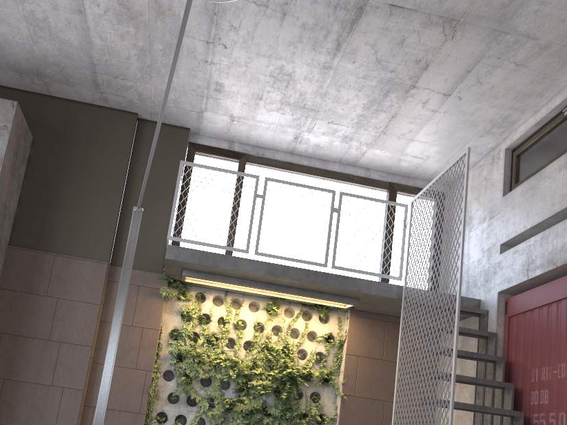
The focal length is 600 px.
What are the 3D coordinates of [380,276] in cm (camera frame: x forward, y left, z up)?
(690, -110, -73)

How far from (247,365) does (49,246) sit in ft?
8.96

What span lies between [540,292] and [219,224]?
386cm

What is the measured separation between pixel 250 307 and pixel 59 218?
257 cm

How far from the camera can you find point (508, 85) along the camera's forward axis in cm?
652

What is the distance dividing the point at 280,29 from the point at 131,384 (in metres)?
4.12

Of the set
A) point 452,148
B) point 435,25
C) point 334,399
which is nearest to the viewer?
point 435,25

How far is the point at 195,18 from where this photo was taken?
614 cm

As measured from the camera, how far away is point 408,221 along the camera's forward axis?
279 inches

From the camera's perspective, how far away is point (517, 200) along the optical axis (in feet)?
22.4

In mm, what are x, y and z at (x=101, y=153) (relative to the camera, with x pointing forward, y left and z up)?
(7574, 2238, 716)

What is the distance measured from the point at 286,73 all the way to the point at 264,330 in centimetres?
300

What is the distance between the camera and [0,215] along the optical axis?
6556 mm

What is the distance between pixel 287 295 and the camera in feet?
23.9

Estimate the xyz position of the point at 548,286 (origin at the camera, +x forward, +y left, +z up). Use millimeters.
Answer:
(5998, -2598, -735)

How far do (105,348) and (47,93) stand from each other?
324cm

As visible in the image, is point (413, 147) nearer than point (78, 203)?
No

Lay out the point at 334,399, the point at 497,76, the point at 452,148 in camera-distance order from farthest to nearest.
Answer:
the point at 452,148 → the point at 334,399 → the point at 497,76

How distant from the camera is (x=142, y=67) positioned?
6.95 m

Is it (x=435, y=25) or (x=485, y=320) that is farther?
(x=485, y=320)

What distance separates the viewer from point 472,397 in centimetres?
670

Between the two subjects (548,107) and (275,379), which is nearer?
(548,107)

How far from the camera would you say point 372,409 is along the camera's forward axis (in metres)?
7.16
